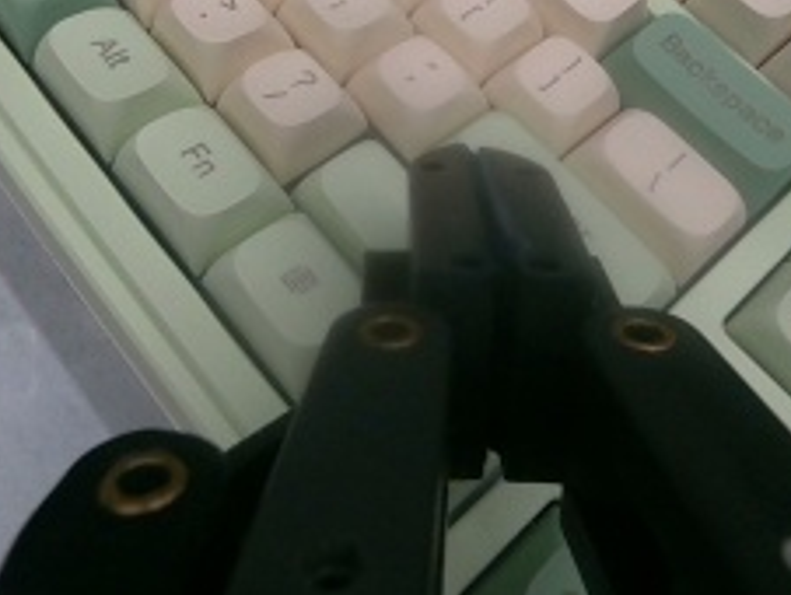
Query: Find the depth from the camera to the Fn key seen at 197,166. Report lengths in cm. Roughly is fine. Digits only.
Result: 11
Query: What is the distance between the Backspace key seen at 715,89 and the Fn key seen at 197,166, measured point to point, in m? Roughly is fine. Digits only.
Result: 0.08
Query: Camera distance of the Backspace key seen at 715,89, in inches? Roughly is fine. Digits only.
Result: 5
